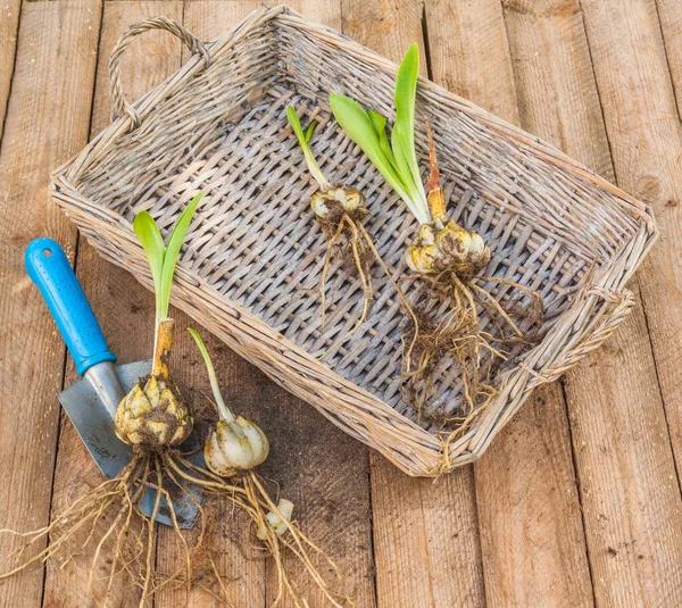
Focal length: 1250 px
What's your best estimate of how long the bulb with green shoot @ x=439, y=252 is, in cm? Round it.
The actual length of the bulb with green shoot @ x=439, y=252 is close to 31 cm.
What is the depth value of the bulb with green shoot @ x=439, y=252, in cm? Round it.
From the lens, the bulb with green shoot @ x=439, y=252 is about 107 cm away.
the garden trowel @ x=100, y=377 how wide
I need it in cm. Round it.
The garden trowel @ x=100, y=377 has a width of 8 cm.
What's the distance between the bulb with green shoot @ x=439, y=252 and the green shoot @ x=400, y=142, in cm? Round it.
The bulb with green shoot @ x=439, y=252 and the green shoot @ x=400, y=142 sit about 12 cm from each other.
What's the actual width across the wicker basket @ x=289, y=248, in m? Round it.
From the image, the width of the wicker basket @ x=289, y=248 is estimated at 0.31 m.
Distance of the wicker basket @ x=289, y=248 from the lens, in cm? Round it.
The estimated depth of the wicker basket @ x=289, y=248 from the camera is 116 cm.
